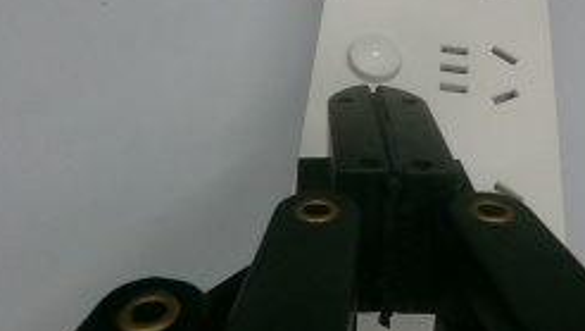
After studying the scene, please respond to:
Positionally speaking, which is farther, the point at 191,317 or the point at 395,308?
the point at 395,308

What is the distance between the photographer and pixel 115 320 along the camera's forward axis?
2.48 inches

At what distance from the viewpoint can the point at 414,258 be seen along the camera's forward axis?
0.08 metres

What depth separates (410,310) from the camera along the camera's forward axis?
0.09 m

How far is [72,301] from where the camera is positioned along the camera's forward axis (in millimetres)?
149

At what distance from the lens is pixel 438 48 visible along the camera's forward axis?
0.469 ft

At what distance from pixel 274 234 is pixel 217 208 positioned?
88mm

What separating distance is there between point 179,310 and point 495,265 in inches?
1.58

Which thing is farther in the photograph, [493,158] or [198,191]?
[198,191]

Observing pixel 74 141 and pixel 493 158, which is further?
pixel 74 141

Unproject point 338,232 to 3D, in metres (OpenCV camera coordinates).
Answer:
(0.007, 0.009, 0.072)

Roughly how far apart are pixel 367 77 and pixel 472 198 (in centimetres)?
6.8

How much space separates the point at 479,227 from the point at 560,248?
0.036ft

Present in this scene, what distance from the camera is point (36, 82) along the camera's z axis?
0.588 ft

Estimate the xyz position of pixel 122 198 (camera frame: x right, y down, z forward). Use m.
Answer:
(-0.051, 0.010, 0.161)

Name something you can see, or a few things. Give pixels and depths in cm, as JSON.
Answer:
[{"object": "round white button", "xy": [374, 55], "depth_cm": 14.0}, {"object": "power strip", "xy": [438, 1], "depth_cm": 15.0}]

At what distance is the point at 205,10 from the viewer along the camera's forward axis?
0.19 meters

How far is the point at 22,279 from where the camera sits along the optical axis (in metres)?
0.15
